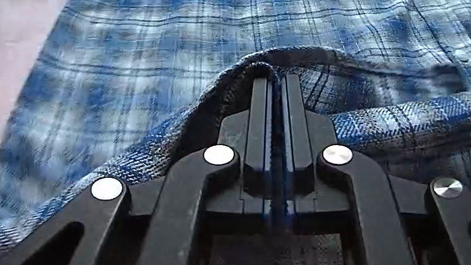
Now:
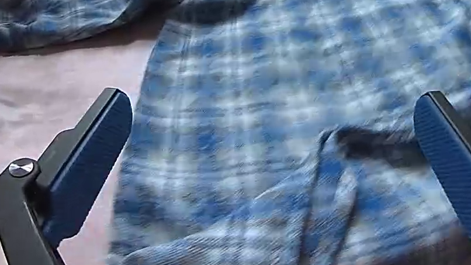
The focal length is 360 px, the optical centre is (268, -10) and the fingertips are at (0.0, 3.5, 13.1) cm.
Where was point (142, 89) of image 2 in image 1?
[49, 38]
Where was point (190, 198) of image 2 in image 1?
[66, 157]
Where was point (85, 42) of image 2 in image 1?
out of view
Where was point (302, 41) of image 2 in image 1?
[221, 7]
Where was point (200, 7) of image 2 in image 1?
out of view
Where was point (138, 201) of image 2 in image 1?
[18, 153]
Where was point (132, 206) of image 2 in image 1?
[13, 156]
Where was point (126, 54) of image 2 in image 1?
[48, 0]
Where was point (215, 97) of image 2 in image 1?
[117, 55]
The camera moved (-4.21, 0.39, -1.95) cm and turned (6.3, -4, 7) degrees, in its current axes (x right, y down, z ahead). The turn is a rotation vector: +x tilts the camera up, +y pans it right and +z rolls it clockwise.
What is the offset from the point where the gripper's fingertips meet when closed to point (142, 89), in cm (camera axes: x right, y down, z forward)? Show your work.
Match in image 1: (49, 38)
Lens distortion: too large to triangulate
Depth by eye ≈ 24.7 cm
Right of the camera ≈ -9.3 cm
Down from the camera ≈ 7.3 cm
Offset = (right, down, depth) - fingertips = (-9.3, 7.3, 24.7) - (0.0, 3.5, 13.1) = (-9.3, 3.8, 11.6) cm
Between the fingers? no
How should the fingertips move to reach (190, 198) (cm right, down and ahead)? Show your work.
Match in image 1: (66, 157)
Lens distortion: too large to triangulate
Depth by eye ≈ 17.1 cm
Right of the camera ≈ -4.3 cm
Down from the camera ≈ 11.4 cm
Offset = (right, down, depth) - fingertips = (-4.3, 11.4, 17.1) - (0.0, 3.5, 13.1) = (-4.3, 7.9, 4.0) cm
Between the fingers? no
